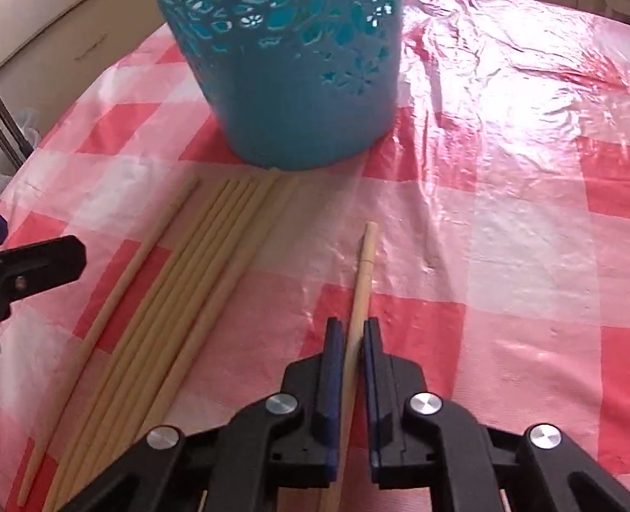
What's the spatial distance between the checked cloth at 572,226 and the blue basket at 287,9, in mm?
143 millimetres
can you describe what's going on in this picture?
a black gripper has its two jaws around a thin wooden stick over a shiny red and white checked tablecloth. several more sticks lie side by side to the left, and a teal container with a floral cutout pattern stands behind them. part of another black gripper or tool pokes in from the left edge.
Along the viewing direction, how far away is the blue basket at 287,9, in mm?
109 millimetres
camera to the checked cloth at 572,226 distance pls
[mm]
136 millimetres
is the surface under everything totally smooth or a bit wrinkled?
it's a bit wrinkled, especially toward the top right.
